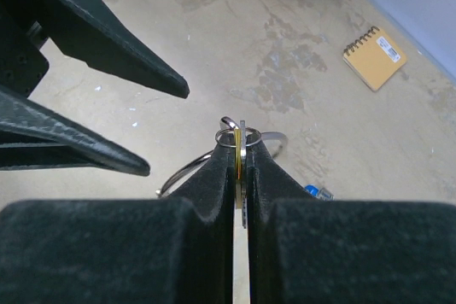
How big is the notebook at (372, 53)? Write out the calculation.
Real size ≈ 8.4 cm
Edges: (358, 38), (391, 75)
Apparent size = √((391 - 358)² + (75 - 38)²) = 50 px
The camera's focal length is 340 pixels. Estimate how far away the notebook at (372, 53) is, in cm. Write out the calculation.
Depth = focal length · real size / apparent size = 340 · 8.4 / 50 = 57.1 cm
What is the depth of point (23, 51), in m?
0.163
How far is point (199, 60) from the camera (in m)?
0.503
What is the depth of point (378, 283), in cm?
3.0
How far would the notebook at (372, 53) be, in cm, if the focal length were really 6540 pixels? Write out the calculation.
Depth = focal length · real size / apparent size = 6540 · 8.4 / 50 = 1098.7 cm
